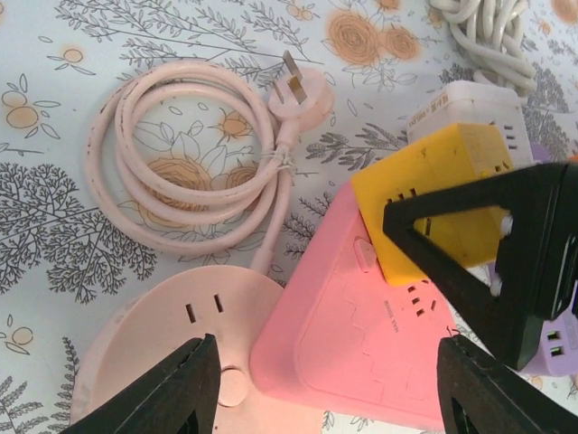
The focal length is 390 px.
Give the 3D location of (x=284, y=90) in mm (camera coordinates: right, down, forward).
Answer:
(-2, -72, 224)

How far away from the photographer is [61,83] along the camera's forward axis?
0.683ft

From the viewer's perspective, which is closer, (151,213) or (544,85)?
(151,213)

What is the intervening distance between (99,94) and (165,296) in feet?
0.403

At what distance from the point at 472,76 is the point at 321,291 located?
249 millimetres

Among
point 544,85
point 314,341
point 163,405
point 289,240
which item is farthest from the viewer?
point 544,85

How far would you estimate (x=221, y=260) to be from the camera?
8.30 inches

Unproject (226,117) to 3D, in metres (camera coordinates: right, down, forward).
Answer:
(-0.036, -0.058, 0.233)

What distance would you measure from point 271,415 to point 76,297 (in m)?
0.104

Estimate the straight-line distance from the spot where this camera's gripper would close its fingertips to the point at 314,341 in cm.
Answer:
6.2

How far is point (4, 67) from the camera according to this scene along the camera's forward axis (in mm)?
202

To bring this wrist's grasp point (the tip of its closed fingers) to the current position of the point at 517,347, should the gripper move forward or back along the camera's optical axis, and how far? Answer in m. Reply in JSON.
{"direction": "forward", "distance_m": 0.026}

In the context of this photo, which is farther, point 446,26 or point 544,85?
point 544,85

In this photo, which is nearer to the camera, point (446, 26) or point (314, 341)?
point (314, 341)

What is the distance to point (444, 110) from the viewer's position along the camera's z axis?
0.735 feet

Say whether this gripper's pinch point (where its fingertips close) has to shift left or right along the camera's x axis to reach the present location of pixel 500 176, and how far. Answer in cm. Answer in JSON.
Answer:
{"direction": "right", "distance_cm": 6.3}

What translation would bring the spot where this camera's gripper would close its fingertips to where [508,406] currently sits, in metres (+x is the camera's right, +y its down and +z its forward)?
(0.025, -0.005, -0.037)

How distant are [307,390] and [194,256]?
0.093 meters

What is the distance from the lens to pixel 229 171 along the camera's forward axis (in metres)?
0.226

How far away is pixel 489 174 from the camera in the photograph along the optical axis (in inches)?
6.09

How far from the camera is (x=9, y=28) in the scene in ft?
0.679

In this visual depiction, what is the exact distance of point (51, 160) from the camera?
198mm

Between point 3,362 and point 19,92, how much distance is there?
126 millimetres

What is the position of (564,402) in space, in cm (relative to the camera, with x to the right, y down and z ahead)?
(19.5, 13.2, 26.0)

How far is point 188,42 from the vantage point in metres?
0.237

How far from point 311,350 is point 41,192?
0.481ft

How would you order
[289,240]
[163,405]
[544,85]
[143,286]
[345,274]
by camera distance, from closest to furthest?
[163,405]
[345,274]
[143,286]
[289,240]
[544,85]
